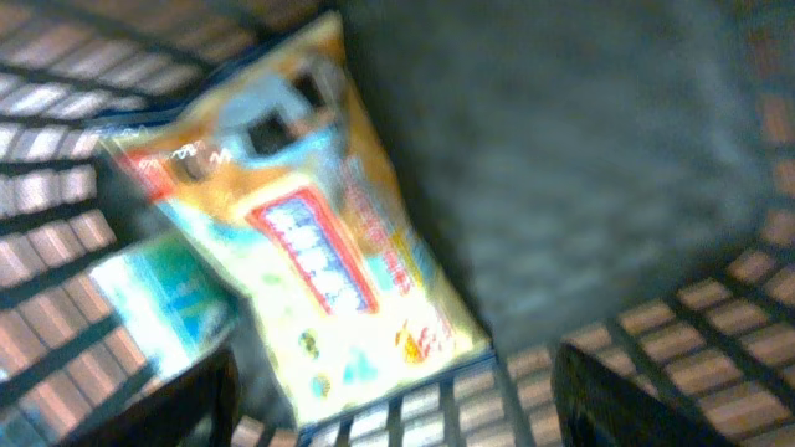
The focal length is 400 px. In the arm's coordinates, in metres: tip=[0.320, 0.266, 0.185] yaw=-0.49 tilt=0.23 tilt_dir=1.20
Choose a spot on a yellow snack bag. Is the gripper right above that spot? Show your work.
Yellow snack bag: at (263, 173)
Going straight down, the gripper lands at: (403, 236)
Gap right in the picture: about -0.068 m
Gap up in the picture: about 0.034 m
Picture right, in the arm's axes = (cos(yaw), sin(yaw)) = (cos(-0.49), sin(-0.49)) = (0.882, -0.471)
Picture up, in the arm's axes = (-sin(yaw), cos(yaw)) = (0.471, 0.882)
Move = gap right * picture right + gap up * picture up = -0.068 * (0.882, -0.471) + 0.034 * (0.471, 0.882) = (-0.044, 0.062) m
Target = tip + move = (0.320, 0.266) + (-0.044, 0.062) = (0.276, 0.328) m
Distance to move = sqrt((-0.044)^2 + 0.062^2) = 0.076 m
Lined up (within 0.02 m)? 0.076 >= 0.02, so no
